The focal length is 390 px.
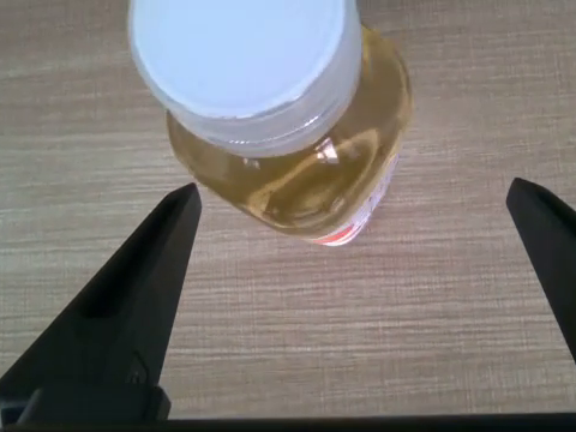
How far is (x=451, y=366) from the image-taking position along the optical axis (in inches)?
8.58

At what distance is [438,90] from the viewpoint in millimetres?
238

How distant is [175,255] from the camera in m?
0.102

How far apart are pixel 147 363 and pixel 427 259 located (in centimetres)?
18.1

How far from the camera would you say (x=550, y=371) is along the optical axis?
209 mm

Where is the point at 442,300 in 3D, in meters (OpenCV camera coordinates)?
(0.090, 0.049, 0.223)

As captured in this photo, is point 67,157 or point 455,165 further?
point 67,157

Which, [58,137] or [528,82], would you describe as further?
[58,137]

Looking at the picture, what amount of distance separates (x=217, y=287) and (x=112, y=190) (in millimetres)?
95

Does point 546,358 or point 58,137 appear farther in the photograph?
point 58,137

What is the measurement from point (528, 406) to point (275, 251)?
16.8 cm

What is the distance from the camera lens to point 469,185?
0.228 metres

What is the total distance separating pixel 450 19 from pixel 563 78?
0.256ft

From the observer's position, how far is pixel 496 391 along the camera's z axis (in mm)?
212

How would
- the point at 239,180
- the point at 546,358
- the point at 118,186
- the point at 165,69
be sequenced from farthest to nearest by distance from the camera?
the point at 118,186
the point at 546,358
the point at 239,180
the point at 165,69

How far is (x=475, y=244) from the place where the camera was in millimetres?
223

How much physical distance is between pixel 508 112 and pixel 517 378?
0.156 m

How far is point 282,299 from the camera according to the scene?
0.239 metres

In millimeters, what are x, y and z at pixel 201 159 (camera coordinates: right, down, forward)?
(-20, -13, 92)

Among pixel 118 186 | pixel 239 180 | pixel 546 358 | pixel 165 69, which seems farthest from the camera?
pixel 118 186

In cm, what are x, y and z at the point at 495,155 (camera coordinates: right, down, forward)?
(12.5, -3.7, 22.8)

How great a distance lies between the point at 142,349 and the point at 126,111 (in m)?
0.227

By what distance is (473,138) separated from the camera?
23.1cm
